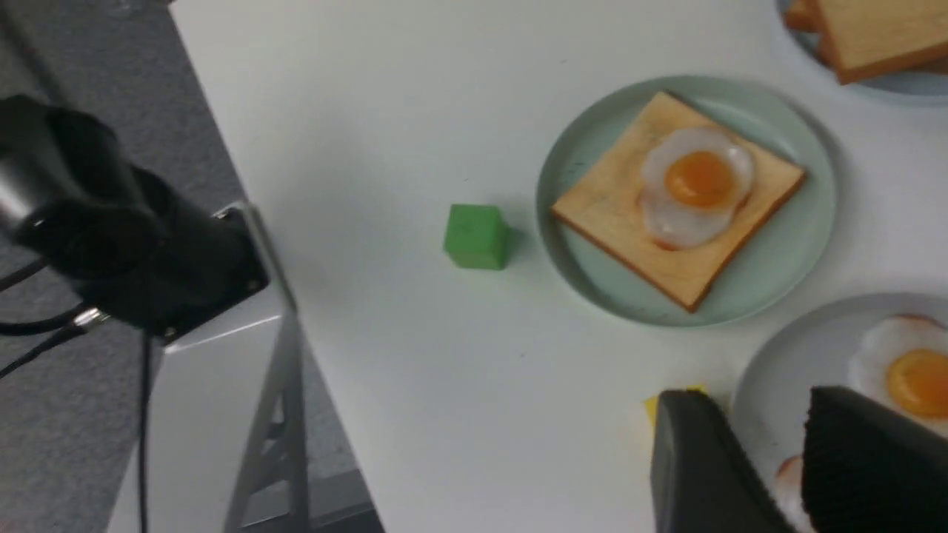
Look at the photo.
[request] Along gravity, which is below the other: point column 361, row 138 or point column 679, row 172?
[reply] point column 361, row 138
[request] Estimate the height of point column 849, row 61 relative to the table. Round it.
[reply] 2 inches
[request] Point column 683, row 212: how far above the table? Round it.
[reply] 1 inch
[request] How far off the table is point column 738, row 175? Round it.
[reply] 1 inch
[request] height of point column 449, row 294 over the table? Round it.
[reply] 0 inches
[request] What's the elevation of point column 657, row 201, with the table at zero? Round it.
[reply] 1 inch
